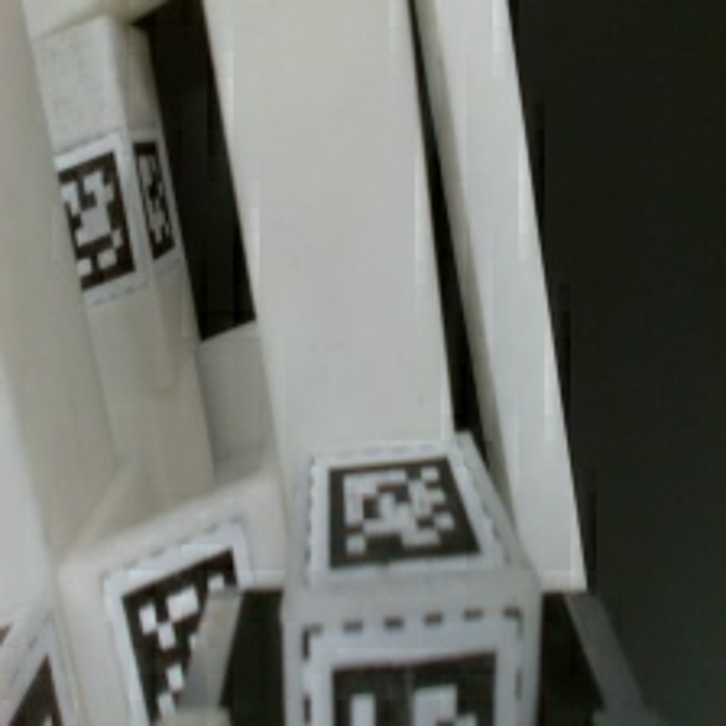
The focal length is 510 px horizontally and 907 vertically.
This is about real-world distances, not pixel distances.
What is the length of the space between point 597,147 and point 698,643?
0.13 meters

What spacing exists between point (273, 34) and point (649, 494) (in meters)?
0.17

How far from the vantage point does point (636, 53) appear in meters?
0.18

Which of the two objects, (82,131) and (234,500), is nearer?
(234,500)

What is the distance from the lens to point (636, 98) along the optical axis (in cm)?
18.3

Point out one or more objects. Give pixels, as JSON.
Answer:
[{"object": "cube", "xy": [409, 568]}]

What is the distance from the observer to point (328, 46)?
123mm

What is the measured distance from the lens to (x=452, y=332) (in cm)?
19.2

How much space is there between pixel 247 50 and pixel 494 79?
0.232 feet

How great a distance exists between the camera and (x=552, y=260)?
0.19 meters

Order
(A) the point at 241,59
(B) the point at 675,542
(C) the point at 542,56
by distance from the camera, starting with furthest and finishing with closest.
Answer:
(B) the point at 675,542, (C) the point at 542,56, (A) the point at 241,59

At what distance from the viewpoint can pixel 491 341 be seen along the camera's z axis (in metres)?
0.16

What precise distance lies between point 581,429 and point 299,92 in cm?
13.6

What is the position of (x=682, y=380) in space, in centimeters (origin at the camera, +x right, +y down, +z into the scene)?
(12.2, 0.5, 20.0)

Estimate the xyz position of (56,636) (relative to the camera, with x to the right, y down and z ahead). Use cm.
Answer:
(-7.5, 3.8, 12.3)

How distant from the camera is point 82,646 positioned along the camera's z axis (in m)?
0.13

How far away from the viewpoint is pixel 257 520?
0.13 metres

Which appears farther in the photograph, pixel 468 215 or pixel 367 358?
pixel 468 215
